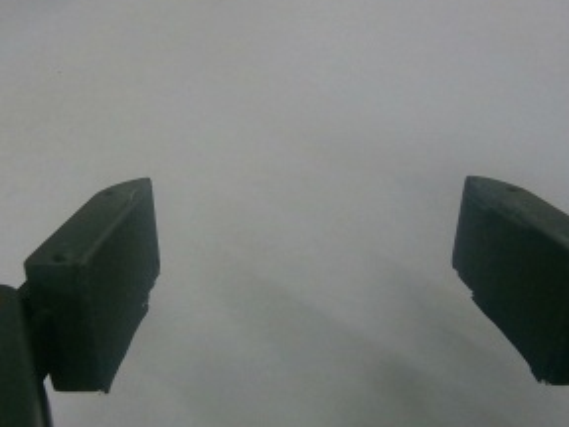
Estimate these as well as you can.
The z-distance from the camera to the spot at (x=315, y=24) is 0.18 meters.
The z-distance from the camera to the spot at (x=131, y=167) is 0.16 meters.
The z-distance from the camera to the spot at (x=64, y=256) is 0.07 meters.
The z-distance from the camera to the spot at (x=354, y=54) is 0.17 meters.
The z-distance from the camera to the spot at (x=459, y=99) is 0.16 meters.
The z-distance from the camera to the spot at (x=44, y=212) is 0.15 meters.
